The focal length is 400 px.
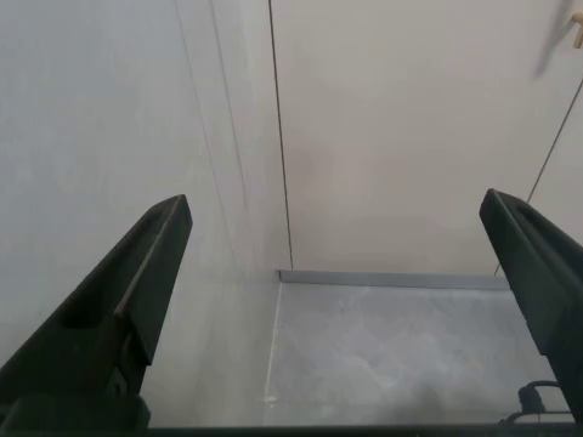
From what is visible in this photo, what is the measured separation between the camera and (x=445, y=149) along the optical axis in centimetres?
57.6

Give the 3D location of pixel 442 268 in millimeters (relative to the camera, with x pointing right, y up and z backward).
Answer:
(296, -98, -758)

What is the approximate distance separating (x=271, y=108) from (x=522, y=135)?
14.15 inches

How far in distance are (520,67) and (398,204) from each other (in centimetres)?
26.2

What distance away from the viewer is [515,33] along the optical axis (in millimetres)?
459

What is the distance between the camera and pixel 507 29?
1.497ft

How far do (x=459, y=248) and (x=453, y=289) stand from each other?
0.18 meters

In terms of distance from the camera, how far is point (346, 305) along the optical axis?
33.28 inches

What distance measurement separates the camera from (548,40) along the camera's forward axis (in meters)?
0.46

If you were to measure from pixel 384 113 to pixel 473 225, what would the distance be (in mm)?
278

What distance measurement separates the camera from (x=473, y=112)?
0.53 metres

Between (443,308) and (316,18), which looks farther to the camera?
(443,308)

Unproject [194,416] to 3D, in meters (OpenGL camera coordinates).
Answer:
(-0.086, -0.177, -0.353)

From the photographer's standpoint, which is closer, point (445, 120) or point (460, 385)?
point (445, 120)

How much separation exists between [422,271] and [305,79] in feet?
1.48

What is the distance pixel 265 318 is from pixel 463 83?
482 mm

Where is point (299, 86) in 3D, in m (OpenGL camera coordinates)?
(0.011, 0.173, -0.519)

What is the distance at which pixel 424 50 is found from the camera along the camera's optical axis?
0.48 metres

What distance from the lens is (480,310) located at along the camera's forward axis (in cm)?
82.6

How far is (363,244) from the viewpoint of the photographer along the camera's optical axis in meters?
0.73

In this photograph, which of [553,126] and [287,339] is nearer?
[553,126]
